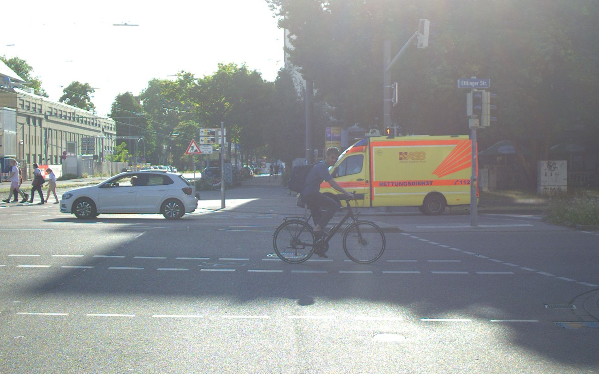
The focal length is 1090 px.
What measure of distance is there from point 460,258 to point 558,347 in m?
8.99

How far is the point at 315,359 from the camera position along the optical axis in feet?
29.8

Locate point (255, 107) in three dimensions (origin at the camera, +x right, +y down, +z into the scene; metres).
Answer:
(-3.08, -5.49, 75.74)

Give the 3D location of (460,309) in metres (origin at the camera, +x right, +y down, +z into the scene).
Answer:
(1.83, 1.38, 12.43)

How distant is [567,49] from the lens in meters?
41.2

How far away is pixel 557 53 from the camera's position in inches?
1670

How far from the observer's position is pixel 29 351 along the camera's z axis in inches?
364

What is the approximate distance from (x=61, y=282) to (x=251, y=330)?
489cm

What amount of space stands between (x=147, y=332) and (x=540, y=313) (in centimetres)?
456

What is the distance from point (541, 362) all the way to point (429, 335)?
1.63 metres

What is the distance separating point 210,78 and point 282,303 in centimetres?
6646

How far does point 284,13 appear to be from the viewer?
52467 mm

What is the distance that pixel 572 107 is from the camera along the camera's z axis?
4559 centimetres

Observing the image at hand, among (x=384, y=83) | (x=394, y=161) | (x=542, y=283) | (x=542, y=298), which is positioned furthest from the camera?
(x=384, y=83)

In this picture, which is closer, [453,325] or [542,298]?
[453,325]

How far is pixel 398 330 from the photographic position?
10.7m

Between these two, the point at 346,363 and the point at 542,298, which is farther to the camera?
the point at 542,298

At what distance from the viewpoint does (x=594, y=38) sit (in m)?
41.8

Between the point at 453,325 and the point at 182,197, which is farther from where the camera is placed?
the point at 182,197

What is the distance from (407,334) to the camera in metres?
10.5

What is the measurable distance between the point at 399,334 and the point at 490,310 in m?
2.25

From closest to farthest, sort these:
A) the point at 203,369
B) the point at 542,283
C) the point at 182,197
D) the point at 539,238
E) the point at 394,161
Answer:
the point at 203,369 → the point at 542,283 → the point at 539,238 → the point at 182,197 → the point at 394,161

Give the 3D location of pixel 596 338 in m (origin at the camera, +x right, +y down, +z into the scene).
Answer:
(2.84, 1.44, 10.49)
